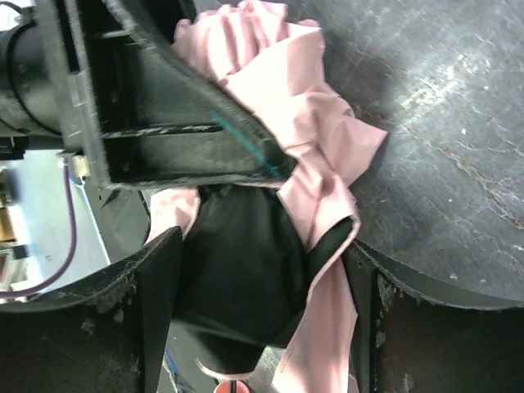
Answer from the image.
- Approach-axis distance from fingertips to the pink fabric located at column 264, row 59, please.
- Around 3.8cm.
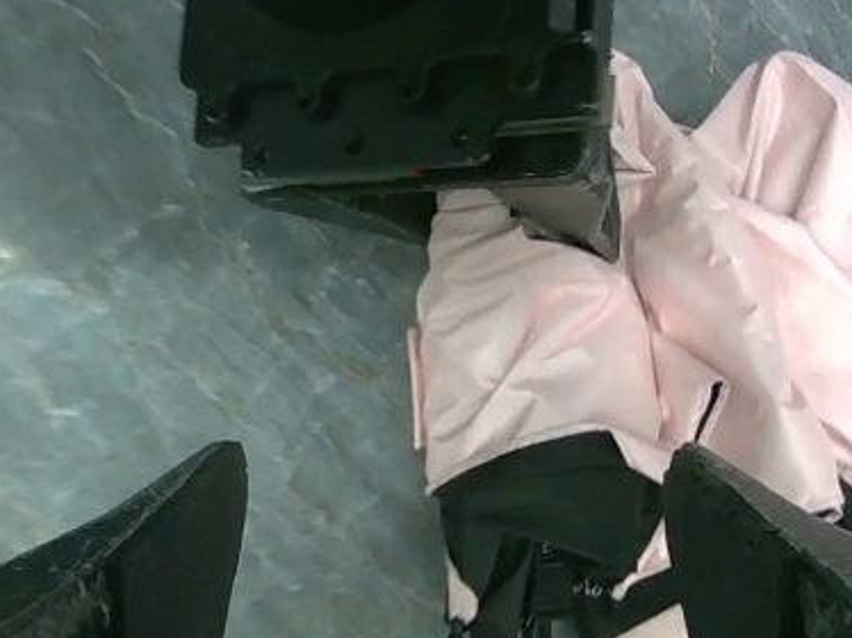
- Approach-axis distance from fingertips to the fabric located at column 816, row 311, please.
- Around 6.9cm.
